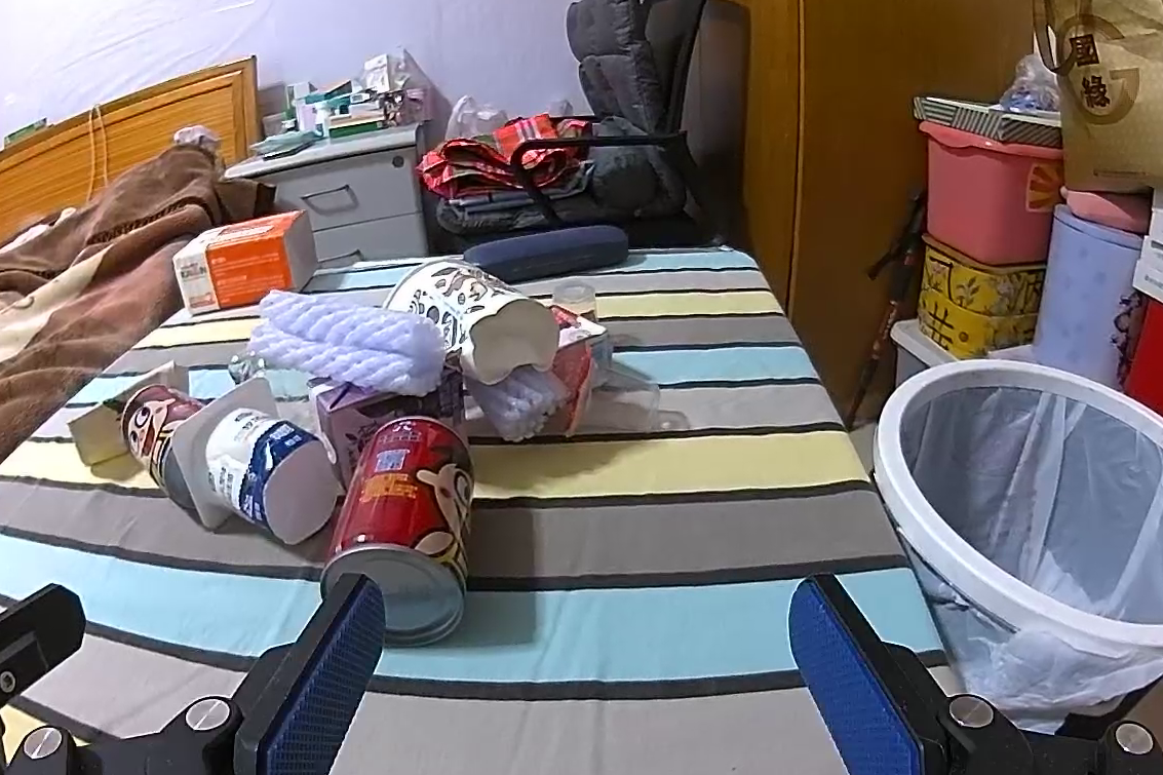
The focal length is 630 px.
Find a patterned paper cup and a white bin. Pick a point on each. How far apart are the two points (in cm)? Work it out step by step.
Patterned paper cup: pixel (482, 326), depth ≈ 27.0 cm
White bin: pixel (1068, 502), depth ≈ 34.3 cm
Difference in the image plane ≈ 39.6 cm
Depth difference = 34.3 − 27.0 = 7.3 cm
Straight-line distance = √(difference in the image plane² + depth difference²) = √(39.6² + 7.3²) = 40.3 cm
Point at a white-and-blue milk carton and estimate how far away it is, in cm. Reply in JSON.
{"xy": [257, 465], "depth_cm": 24.1}
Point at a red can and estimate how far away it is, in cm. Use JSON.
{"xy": [405, 512], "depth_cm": 20.7}
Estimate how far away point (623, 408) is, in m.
0.350
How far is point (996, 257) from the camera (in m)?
0.808
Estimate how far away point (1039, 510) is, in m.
0.359
